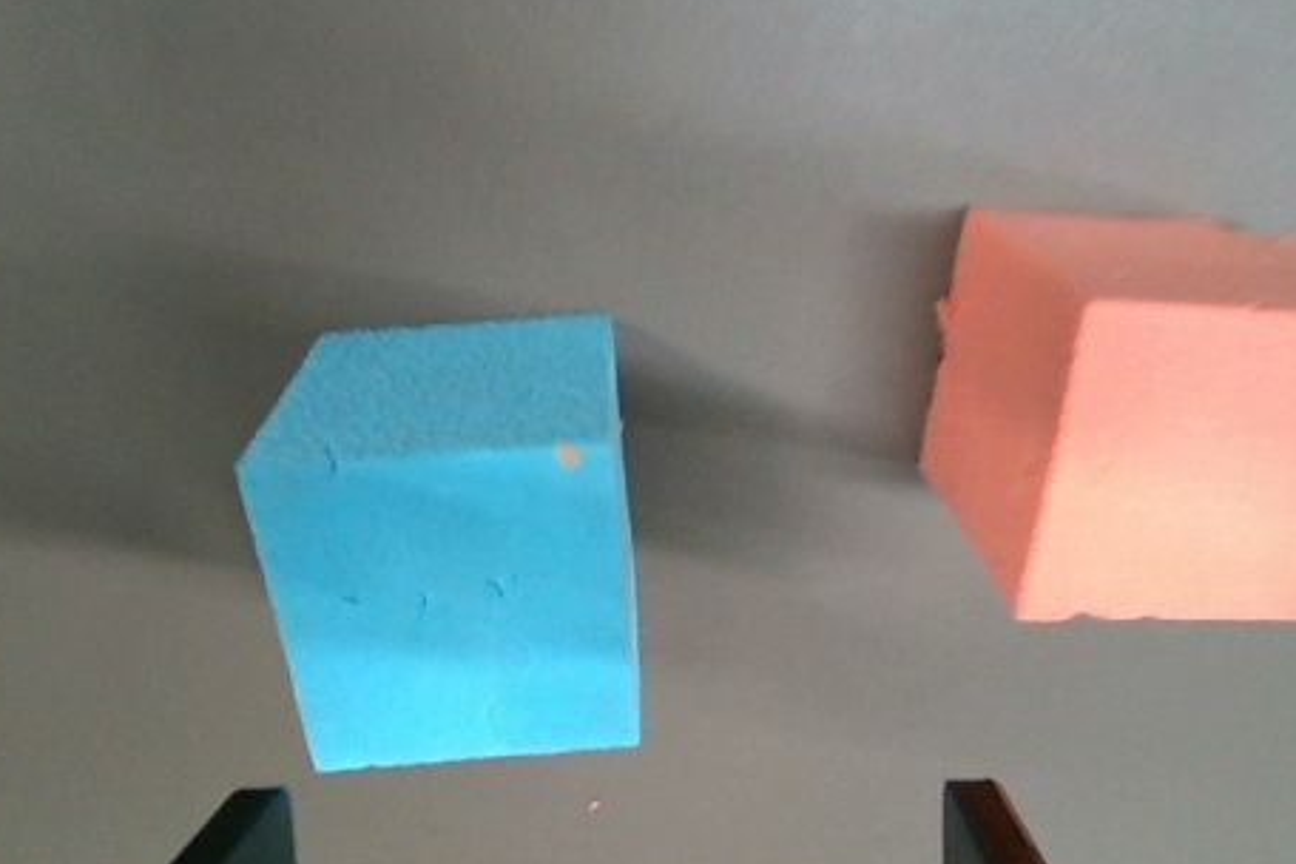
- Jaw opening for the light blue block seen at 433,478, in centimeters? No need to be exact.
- 6 cm
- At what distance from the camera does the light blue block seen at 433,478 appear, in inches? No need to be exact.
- 7 in
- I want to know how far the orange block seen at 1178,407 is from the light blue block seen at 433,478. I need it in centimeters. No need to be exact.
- 12 cm
